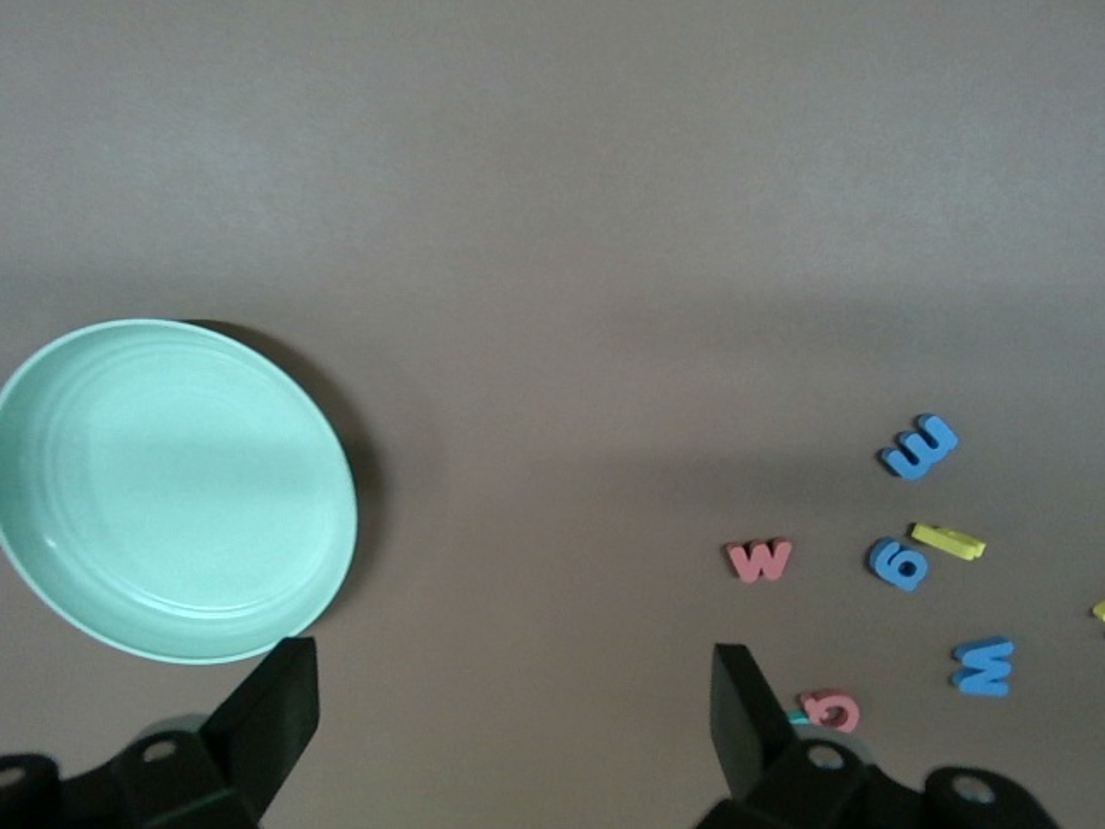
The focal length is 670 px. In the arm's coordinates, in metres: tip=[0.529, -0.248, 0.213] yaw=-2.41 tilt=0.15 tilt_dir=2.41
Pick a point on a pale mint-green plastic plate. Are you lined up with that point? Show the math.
Pale mint-green plastic plate: at (178, 501)
Where the gripper would land: (532, 440)
Gap right in the picture: about -0.204 m
Gap up in the picture: about -0.030 m
Picture right, in the arm's axes = (cos(yaw), sin(yaw)) = (cos(-2.41), sin(-2.41)) = (-0.744, -0.668)
Picture up, in the arm's axes = (-sin(yaw), cos(yaw)) = (0.668, -0.744)
Move = gap right * picture right + gap up * picture up = -0.204 * (-0.744, -0.668) + (-0.030) * (0.668, -0.744) = (0.132, 0.159) m
Target = tip + move = (0.529, -0.248) + (0.132, 0.159) = (0.661, -0.089) m
Distance to move = sqrt(0.132^2 + 0.159^2) = 0.207 m
Lined up (within 0.02 m)? 0.207 >= 0.02, so no
